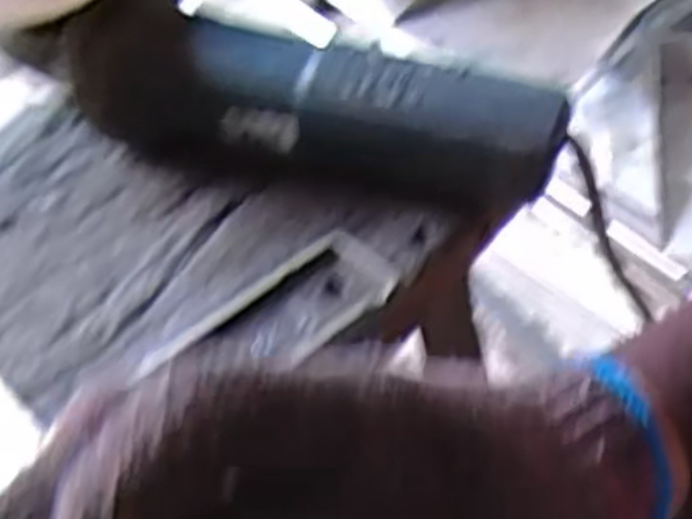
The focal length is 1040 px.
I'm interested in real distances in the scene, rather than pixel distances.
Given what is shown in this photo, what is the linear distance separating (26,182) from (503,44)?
747 mm

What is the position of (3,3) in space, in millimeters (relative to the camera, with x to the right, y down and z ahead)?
(-148, -112, 484)

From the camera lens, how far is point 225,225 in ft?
1.632

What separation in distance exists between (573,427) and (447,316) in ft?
0.774

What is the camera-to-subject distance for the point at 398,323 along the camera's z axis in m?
0.480

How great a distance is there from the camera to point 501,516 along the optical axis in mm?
230

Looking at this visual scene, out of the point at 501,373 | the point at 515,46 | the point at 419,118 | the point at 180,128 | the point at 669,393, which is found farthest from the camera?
the point at 515,46

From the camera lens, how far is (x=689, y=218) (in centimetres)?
89.8

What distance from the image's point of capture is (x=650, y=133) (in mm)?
1016

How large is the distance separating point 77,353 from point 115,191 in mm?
105

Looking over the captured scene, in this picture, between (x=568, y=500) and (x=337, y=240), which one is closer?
(x=568, y=500)

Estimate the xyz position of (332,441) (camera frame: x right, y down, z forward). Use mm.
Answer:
(-3, 38, 218)

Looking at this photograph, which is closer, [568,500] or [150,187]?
[568,500]

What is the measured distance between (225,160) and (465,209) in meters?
0.121

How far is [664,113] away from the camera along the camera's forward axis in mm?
1019

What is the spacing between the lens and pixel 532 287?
92.8 cm

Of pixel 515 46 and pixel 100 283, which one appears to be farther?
pixel 515 46

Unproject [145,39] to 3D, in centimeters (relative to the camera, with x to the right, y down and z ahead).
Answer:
(-8.8, -9.8, 48.5)

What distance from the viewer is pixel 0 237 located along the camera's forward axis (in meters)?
0.513

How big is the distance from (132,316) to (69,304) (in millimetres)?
30

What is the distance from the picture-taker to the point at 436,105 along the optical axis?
0.442m

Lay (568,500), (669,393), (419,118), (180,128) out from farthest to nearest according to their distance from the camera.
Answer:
1. (180,128)
2. (419,118)
3. (669,393)
4. (568,500)

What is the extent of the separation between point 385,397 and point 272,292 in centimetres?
22.7
